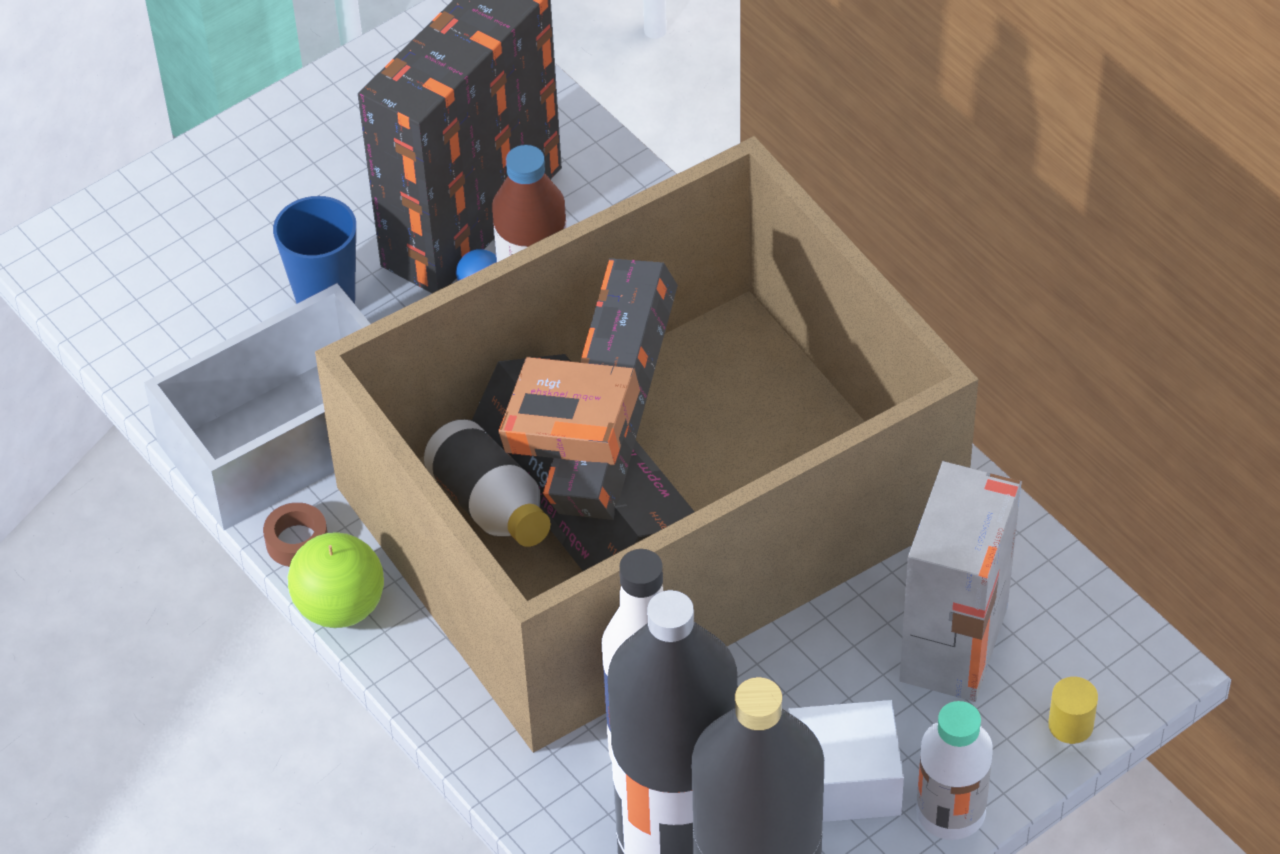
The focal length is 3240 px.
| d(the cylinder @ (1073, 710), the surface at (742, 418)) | 0.39 m |
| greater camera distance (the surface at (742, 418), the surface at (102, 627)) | the surface at (102, 627) |
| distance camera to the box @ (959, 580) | 2.33 m |
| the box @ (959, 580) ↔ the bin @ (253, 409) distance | 0.63 m |
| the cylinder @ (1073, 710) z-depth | 2.39 m |
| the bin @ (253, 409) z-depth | 2.63 m |
